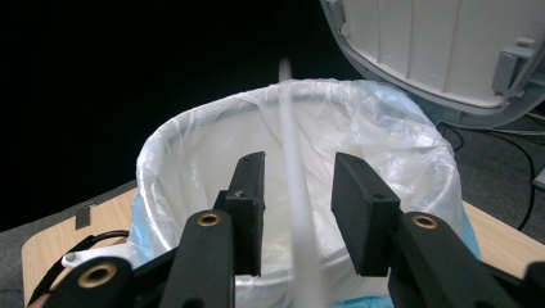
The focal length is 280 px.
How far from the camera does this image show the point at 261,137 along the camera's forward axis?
293mm

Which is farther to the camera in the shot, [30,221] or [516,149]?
[516,149]

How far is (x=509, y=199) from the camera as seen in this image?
1.307m

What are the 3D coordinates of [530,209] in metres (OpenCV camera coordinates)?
(1.172, 0.255, 1.261)

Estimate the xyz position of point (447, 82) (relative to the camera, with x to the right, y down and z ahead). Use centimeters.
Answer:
(12.1, -4.9, 19.0)

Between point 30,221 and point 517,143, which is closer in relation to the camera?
point 30,221

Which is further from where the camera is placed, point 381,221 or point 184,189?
point 184,189

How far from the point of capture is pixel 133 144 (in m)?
1.064

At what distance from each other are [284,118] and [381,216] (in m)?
0.228

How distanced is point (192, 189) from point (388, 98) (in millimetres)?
189

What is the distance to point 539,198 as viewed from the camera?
130.7 cm

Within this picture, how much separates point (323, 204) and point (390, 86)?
152mm

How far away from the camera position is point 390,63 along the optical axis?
0.765 ft

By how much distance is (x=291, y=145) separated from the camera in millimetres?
298

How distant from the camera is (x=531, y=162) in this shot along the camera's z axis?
4.889ft

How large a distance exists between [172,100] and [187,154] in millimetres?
834

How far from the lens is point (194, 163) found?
26.3 cm

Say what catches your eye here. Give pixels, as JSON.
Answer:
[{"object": "thin white stick", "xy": [297, 212]}]
